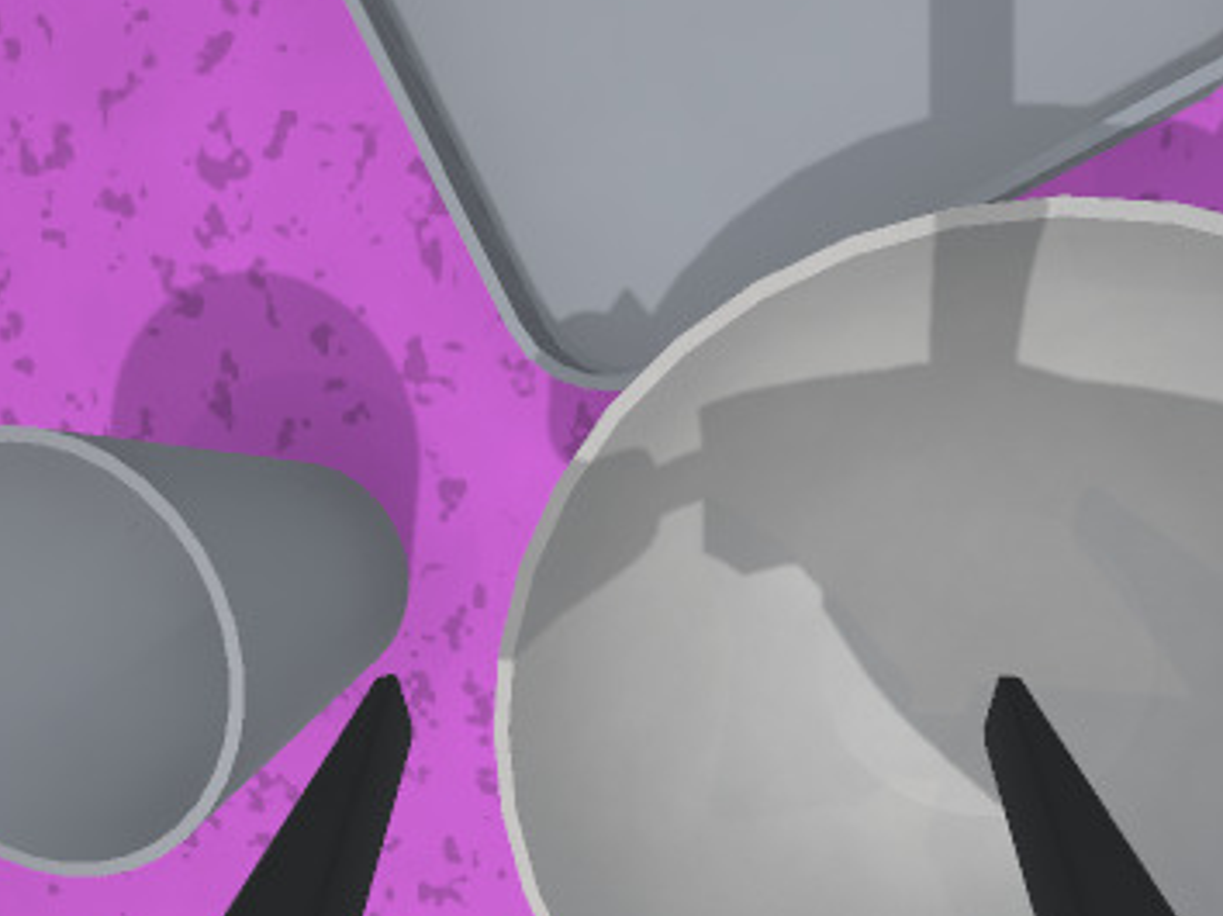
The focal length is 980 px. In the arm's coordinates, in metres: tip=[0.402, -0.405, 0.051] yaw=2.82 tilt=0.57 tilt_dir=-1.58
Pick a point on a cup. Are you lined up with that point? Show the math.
Cup: pixel (108, 630)
Going straight down, the gripper lands at: (792, 547)
Error right in the picture ≈ -0.171 m
Error up in the picture ≈ -0.022 m
Picture right, in the arm's axes = (cos(yaw), sin(yaw)) = (cos(2.82), sin(2.82)) = (-0.949, 0.316)
Picture up, in the arm's axes = (-sin(yaw), cos(yaw)) = (-0.316, -0.949)
Move = error right · picture right + error up · picture up = -0.171 · (-0.949, 0.316) + (-0.022) · (-0.316, -0.949) = (0.169, -0.033) m
New position = tip + move = (0.402, -0.405) + (0.169, -0.033) = (0.571, -0.438) m
Length of the move = √(0.169² + (-0.033)²) = 0.172 m
Lined up (within 0.02 m)? 0.172 ≥ 0.02, so no
